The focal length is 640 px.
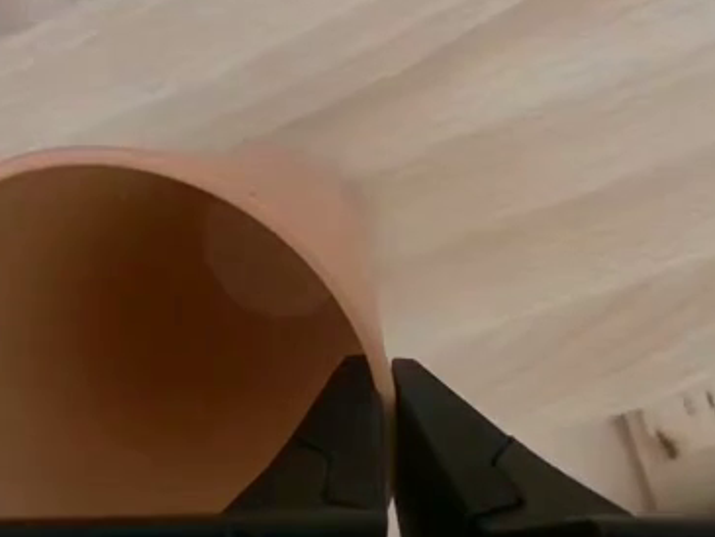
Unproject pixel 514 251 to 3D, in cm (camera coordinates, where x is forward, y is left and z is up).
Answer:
(21.4, -5.2, 0.5)

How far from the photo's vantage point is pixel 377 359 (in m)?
0.089

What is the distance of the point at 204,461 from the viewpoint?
0.470 feet

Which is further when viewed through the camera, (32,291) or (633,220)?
(633,220)

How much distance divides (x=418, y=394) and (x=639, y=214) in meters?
0.149

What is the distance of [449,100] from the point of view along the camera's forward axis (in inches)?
7.96

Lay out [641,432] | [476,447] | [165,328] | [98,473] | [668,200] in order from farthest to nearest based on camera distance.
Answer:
1. [641,432]
2. [668,200]
3. [165,328]
4. [98,473]
5. [476,447]

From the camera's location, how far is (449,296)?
0.718 feet

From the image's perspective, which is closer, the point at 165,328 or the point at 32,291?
the point at 32,291

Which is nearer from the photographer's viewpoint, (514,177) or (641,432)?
(514,177)

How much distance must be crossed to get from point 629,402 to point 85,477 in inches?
7.13

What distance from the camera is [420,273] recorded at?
21.7cm

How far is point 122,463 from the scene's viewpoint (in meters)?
0.134

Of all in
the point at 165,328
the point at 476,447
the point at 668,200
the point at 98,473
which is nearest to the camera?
the point at 476,447

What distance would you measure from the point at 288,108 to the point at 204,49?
0.032 m

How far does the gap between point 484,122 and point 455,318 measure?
0.066 metres

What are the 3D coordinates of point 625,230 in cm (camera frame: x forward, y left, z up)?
(21.0, -8.8, 1.2)

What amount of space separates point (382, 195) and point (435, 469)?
14.6cm

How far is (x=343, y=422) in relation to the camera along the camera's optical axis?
0.080 metres

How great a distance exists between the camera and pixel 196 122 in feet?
0.680

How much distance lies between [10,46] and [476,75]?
153 millimetres

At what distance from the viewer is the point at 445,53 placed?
0.652 feet

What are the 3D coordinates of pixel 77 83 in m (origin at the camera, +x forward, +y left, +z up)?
(0.207, 0.093, 0.061)
